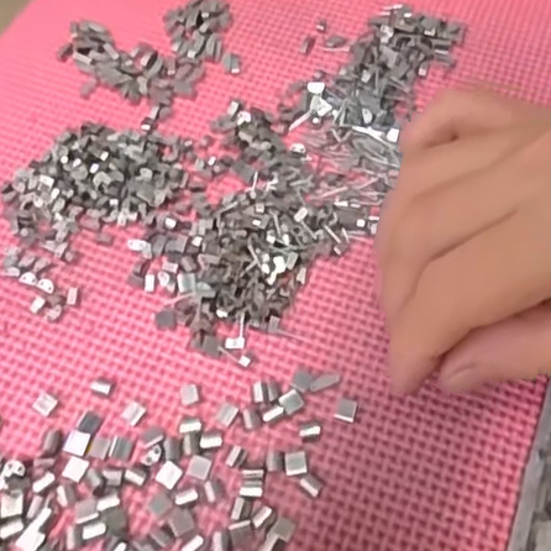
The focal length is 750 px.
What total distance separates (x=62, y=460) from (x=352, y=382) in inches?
3.66

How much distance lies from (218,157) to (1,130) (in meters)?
0.09

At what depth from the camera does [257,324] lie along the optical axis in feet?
0.86

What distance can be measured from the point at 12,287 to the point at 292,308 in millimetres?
100

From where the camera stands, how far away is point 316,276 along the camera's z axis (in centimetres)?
27.0

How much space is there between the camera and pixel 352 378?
0.25 metres

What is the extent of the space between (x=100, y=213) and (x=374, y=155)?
106 millimetres

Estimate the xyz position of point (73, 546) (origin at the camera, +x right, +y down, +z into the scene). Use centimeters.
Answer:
(-5.7, 7.7, 23.4)

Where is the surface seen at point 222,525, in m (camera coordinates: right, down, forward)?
(-0.014, 0.073, 0.234)

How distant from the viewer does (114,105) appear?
319mm

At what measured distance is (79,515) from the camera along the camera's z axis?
23.8 centimetres

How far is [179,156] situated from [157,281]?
0.06m

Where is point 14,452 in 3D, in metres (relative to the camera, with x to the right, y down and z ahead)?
(-0.080, 0.054, 0.251)

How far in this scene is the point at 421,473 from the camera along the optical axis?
235mm

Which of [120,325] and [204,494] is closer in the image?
[204,494]

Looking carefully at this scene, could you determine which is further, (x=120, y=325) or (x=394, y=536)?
(x=120, y=325)

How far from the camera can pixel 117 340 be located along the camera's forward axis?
0.881 ft

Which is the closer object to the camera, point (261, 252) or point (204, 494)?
point (204, 494)

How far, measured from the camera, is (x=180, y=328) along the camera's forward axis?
0.27 metres

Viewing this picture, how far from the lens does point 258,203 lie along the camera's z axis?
285 millimetres
